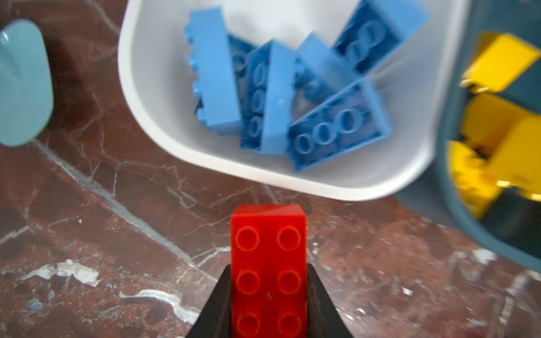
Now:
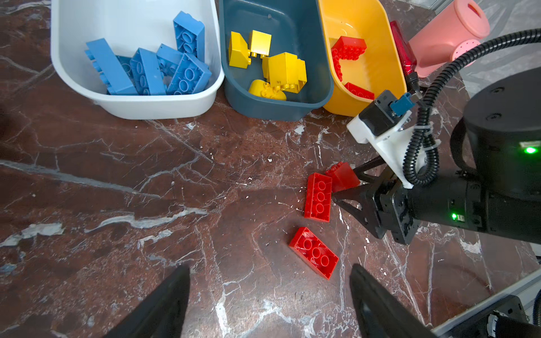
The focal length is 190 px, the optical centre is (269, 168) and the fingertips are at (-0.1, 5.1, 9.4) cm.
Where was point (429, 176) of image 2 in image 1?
out of view
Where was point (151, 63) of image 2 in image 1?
[283, 75]
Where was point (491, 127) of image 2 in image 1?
out of view
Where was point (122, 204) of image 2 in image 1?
[172, 276]
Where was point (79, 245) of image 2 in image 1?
[109, 310]
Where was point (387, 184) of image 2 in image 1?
out of view
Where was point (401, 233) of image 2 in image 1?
out of view
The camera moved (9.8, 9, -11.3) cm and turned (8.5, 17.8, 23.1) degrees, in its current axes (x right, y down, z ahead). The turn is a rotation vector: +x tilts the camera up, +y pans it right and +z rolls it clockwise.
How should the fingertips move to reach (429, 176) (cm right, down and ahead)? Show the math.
Same point in image 1: out of view, so can't triangulate
Depth ≈ 18.4 cm
Right of the camera = (x − centre x) × depth ÷ focal length = (429 − 269) × 18.4 ÷ 190 = 15.5 cm
Down from the camera = (y − centre y) × depth ÷ focal length = (176 − 168) × 18.4 ÷ 190 = 0.8 cm
Offset = (right, down, depth) − fingertips = (15.5, 0.8, 18.4) − (-0.1, 5.1, 9.4) = (15.6, -4.3, 9.0) cm
If I closed now, would that point be between the fingertips? no
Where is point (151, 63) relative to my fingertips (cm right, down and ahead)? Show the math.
Same point in image 1: (283, 75)
Lens distortion: small, but non-square pixels can throw off triangulation
Depth ≈ 23.1 cm
Right of the camera ≈ -14.3 cm
Down from the camera ≈ -11.9 cm
Offset = (right, down, depth) − fingertips = (-14.3, -11.9, 23.1) − (-0.1, 5.1, 9.4) = (-14.2, -17.0, 13.7) cm
If I closed now, would that point be between the fingertips? no
